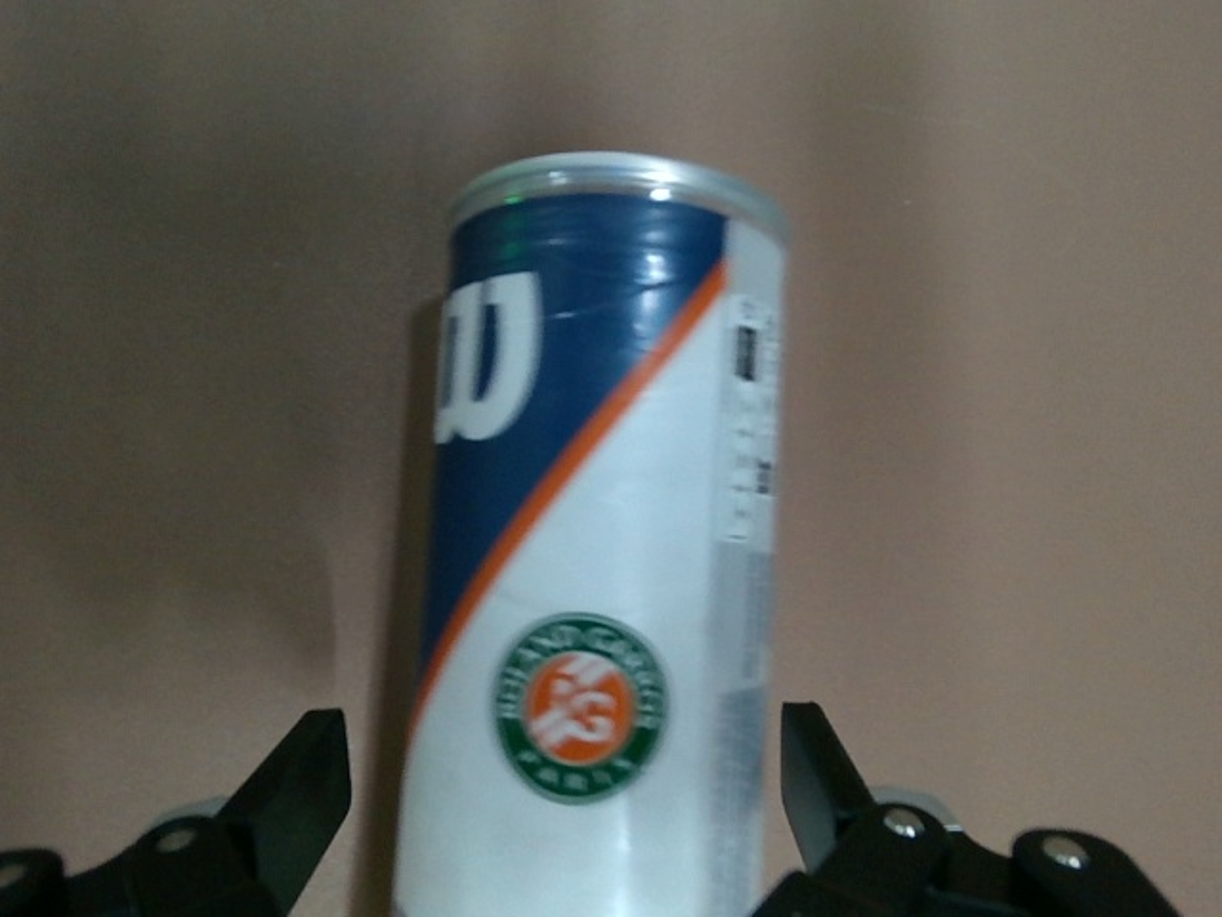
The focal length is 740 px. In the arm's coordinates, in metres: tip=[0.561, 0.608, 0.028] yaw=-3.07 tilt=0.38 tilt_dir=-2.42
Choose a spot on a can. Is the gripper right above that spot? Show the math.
Can: at (583, 774)
Going straight down, the gripper lands at: (567, 730)
Gap right in the image ≈ -0.001 m
Gap up in the image ≈ -0.004 m
Image right, in the arm's axes = (cos(yaw), sin(yaw)) = (cos(-3.07), sin(-3.07)) = (-0.997, -0.072)
Image up, in the arm's axes = (-sin(yaw), cos(yaw)) = (0.072, -0.997)
Move = gap right × image right + gap up × image up = -0.001 × (-0.997, -0.072) + (-0.004) × (0.072, -0.997) = (0.001, 0.004) m
New position = tip + move = (0.561, 0.608) + (0.001, 0.004) = (0.562, 0.612) m
Length of the move = √(0.001² + 0.004²) = 0.004 m
Lined up (within 0.02 m)? 0.004 < 0.02, so yes
